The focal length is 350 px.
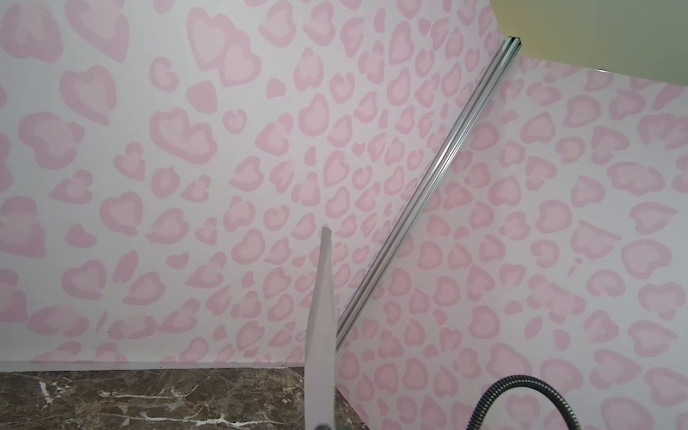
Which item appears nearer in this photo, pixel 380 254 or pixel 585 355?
pixel 585 355

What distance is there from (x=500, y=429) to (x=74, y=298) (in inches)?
32.32

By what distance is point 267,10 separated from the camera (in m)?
0.540

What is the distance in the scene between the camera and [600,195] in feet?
2.456

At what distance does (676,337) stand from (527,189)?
36.9 centimetres

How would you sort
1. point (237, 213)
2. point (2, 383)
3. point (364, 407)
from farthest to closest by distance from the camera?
point (364, 407), point (237, 213), point (2, 383)

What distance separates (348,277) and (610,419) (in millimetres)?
591

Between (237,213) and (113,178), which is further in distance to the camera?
(237,213)

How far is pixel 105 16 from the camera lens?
416 mm

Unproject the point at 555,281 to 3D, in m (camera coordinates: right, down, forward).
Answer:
(0.446, 0.136, 0.743)

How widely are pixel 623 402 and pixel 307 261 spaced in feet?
2.140

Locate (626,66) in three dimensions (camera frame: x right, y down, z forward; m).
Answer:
(0.582, -0.281, 0.769)

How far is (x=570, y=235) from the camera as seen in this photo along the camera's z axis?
2.477 feet

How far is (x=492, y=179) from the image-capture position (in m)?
0.885

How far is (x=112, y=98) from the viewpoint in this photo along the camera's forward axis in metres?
0.446

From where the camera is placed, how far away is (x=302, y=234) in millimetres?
752

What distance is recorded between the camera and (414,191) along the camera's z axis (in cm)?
95.5

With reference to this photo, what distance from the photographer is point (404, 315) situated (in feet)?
2.962

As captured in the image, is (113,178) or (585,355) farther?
(585,355)

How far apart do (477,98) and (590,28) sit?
0.253 metres

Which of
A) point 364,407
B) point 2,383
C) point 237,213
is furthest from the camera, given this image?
point 364,407

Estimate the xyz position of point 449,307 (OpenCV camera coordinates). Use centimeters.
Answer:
(25.7, 21.5, 84.6)

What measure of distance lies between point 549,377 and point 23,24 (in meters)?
0.961
